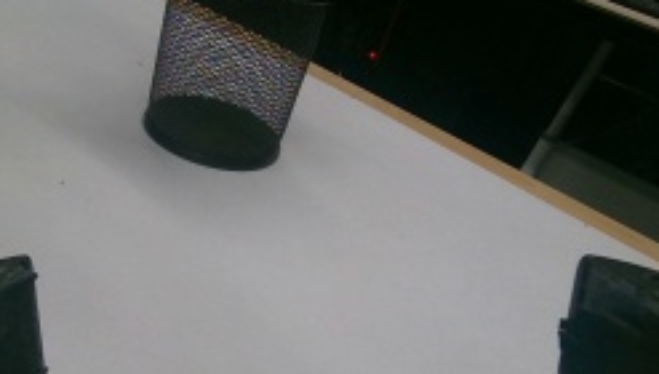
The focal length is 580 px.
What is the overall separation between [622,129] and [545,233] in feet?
4.538

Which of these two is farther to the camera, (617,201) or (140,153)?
(617,201)

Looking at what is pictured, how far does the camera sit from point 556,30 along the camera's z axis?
1629mm

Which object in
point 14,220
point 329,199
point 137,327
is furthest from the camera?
point 329,199

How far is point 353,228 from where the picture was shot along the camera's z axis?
1.006 ft

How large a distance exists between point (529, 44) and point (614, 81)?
9.30 inches

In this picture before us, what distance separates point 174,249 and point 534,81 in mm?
1583

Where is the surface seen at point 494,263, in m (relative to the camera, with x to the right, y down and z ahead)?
(0.088, 0.042, 0.326)

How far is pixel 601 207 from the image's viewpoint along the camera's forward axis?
1666mm

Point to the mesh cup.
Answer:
(236, 68)

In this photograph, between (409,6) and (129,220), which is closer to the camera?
(129,220)

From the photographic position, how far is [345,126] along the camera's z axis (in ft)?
1.414

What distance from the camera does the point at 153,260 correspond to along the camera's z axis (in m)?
0.229

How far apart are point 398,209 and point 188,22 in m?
0.156

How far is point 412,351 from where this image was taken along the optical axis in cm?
23.6

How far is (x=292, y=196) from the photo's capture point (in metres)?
0.315

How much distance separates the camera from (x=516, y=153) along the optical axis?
1.710 metres

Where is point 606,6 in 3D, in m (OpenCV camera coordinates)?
(0.495, -0.322, 1.157)
